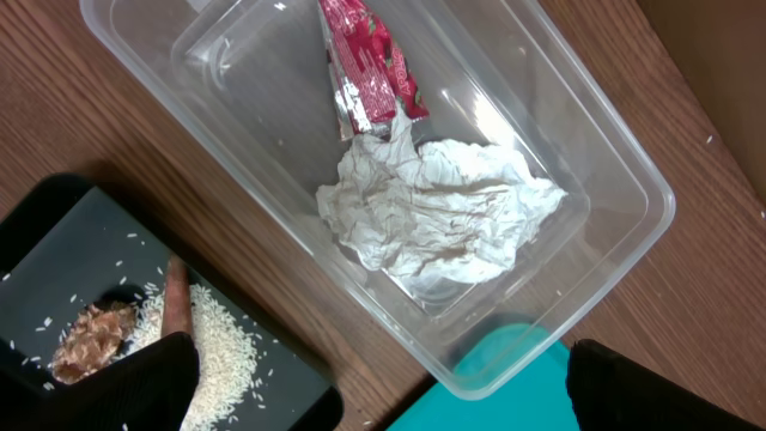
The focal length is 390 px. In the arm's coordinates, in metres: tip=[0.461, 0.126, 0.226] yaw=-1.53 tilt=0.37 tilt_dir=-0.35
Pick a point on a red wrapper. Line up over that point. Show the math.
Red wrapper: at (374, 82)
Going straight down, the gripper lands at: (345, 234)
Error right in the picture ≈ 0.020 m
Error up in the picture ≈ 0.107 m
Picture right, in the arm's axes = (cos(yaw), sin(yaw)) = (cos(-1.53), sin(-1.53)) = (0.041, -0.999)
Picture up, in the arm's axes = (-sin(yaw), cos(yaw)) = (0.999, 0.041)
Move = error right · picture right + error up · picture up = 0.020 · (0.041, -0.999) + 0.107 · (0.999, 0.041) = (0.108, -0.016) m
Target = tip + move = (0.461, 0.126) + (0.108, -0.016) = (0.569, 0.110) m
Distance to move = √(0.108² + (-0.016)²) = 0.109 m
Lined up to begin with (within 0.02 m)? 0.109 ≥ 0.02, so no
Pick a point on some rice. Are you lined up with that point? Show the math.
Rice: at (222, 340)
Going straight down, the gripper lands at: (345, 234)
Error right in the picture ≈ -0.099 m
Error up in the picture ≈ -0.092 m
Picture right, in the arm's axes = (cos(yaw), sin(yaw)) = (cos(-1.53), sin(-1.53)) = (0.041, -0.999)
Picture up, in the arm's axes = (-sin(yaw), cos(yaw)) = (0.999, 0.041)
Move = error right · picture right + error up · picture up = -0.099 · (0.041, -0.999) + (-0.092) · (0.999, 0.041) = (-0.096, 0.095) m
Target = tip + move = (0.461, 0.126) + (-0.096, 0.095) = (0.365, 0.221) m
Distance to move = √((-0.096)² + 0.095²) = 0.135 m
Lined up (within 0.02 m)? 0.135 ≥ 0.02, so no
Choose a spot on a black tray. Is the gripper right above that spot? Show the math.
Black tray: at (65, 241)
Going straight down, the gripper lands at: (345, 234)
Error right in the picture ≈ -0.211 m
Error up in the picture ≈ -0.008 m
Picture right, in the arm's axes = (cos(yaw), sin(yaw)) = (cos(-1.53), sin(-1.53)) = (0.041, -0.999)
Picture up, in the arm's axes = (-sin(yaw), cos(yaw)) = (0.999, 0.041)
Move = error right · picture right + error up · picture up = -0.211 · (0.041, -0.999) + (-0.008) · (0.999, 0.041) = (-0.017, 0.210) m
Target = tip + move = (0.461, 0.126) + (-0.017, 0.210) = (0.444, 0.336) m
Distance to move = √((-0.017)² + 0.210²) = 0.211 m
Lined up (within 0.02 m)? 0.211 ≥ 0.02, so no
